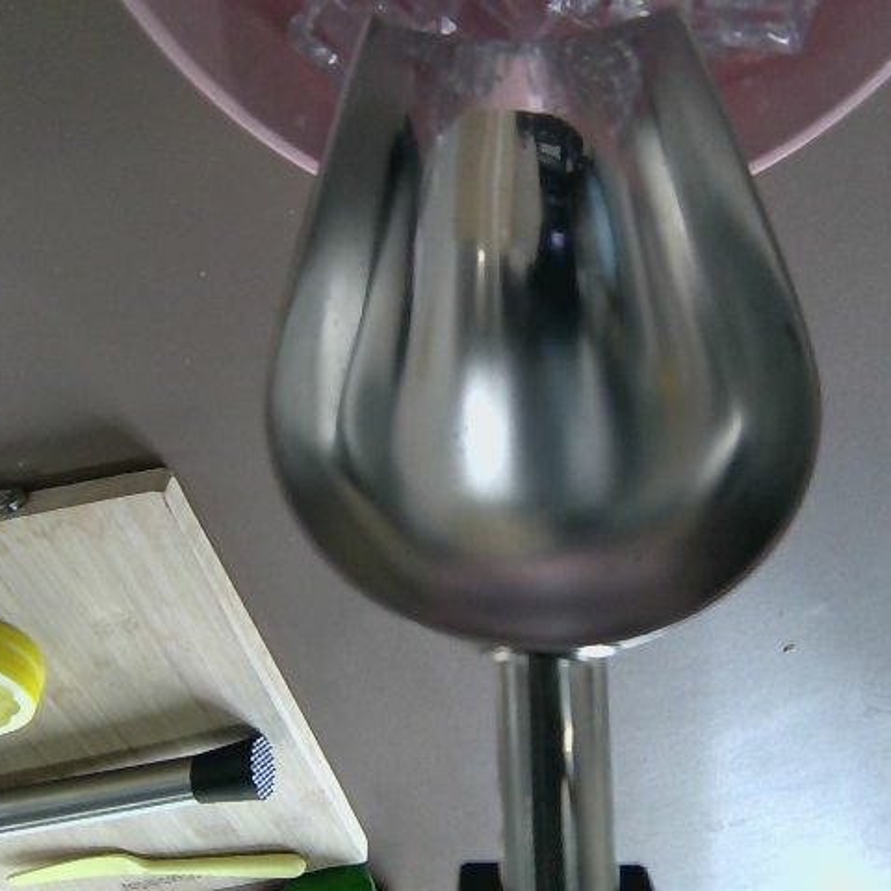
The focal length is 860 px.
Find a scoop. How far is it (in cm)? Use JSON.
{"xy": [544, 394], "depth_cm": 12.0}
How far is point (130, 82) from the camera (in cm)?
26.7
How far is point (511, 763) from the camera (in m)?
0.114
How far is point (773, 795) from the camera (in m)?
0.579
